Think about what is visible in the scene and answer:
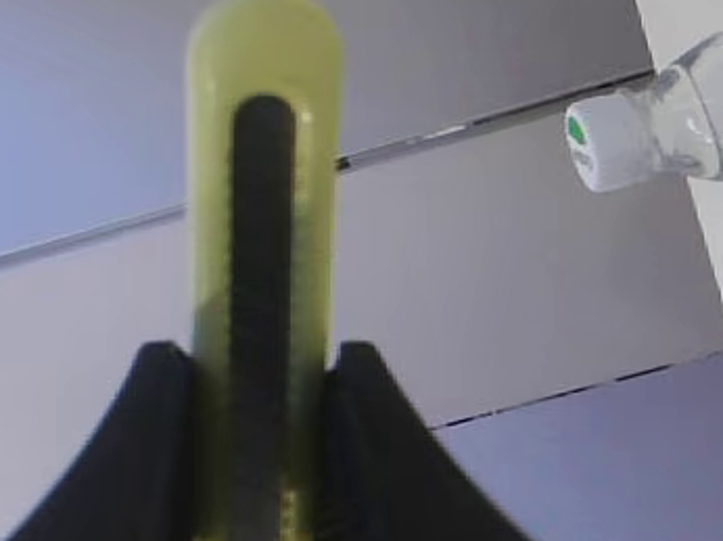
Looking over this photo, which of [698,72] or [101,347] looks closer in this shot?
[698,72]

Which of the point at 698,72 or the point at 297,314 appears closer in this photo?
the point at 297,314

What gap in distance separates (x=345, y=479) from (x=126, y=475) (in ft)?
0.065

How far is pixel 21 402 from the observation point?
1.393m

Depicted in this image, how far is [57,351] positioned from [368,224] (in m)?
0.458

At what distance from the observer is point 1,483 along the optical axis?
1.417 metres

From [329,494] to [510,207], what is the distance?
1.341m

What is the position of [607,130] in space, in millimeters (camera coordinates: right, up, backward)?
(80, 46, -345)

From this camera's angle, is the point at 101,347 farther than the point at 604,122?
Yes

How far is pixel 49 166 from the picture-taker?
1341mm

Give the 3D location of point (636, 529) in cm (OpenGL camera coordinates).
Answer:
(37.5, -35.3, -152.4)

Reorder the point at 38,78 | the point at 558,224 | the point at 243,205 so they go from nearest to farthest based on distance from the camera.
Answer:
the point at 243,205 → the point at 38,78 → the point at 558,224

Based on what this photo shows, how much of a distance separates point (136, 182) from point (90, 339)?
0.222m

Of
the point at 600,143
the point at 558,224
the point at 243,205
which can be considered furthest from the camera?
the point at 558,224

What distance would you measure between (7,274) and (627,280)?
84.3cm

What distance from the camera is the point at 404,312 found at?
1449mm

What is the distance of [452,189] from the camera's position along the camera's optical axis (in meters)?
1.412

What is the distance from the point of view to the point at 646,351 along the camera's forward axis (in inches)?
58.55

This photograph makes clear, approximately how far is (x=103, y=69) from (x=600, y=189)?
108.4 centimetres

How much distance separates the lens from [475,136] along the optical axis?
1.387m

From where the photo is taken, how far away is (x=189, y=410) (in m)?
0.103

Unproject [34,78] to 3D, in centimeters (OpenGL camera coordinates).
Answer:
(-43.4, 25.4, -131.5)

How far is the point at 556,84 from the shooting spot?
1.389m
